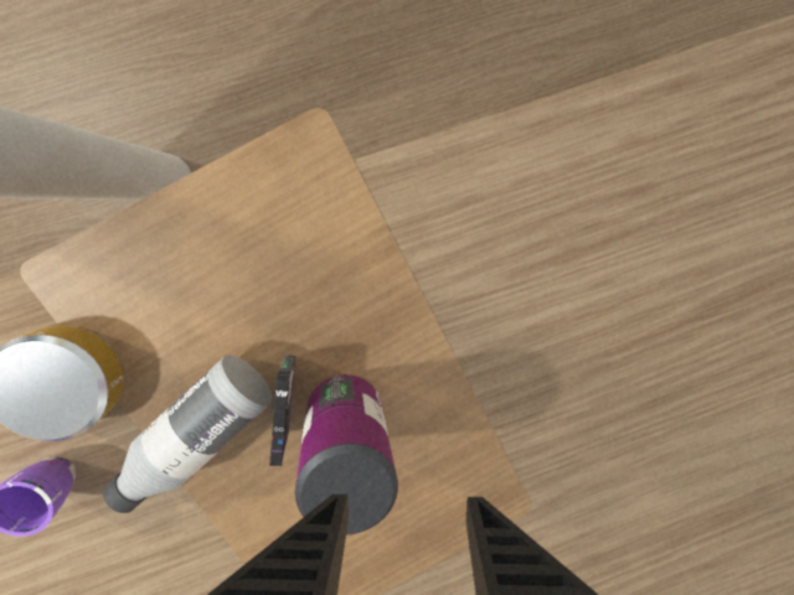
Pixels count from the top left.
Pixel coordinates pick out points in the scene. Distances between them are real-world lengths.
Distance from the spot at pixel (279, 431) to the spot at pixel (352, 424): 70 millimeters
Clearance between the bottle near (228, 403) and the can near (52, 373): 30 millimeters
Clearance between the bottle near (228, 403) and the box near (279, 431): 5 millimeters
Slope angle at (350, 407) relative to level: 90 degrees
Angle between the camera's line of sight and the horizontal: 76 degrees
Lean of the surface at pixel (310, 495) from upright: 90 degrees
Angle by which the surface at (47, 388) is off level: 0 degrees
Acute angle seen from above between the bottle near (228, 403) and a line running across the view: 42 degrees
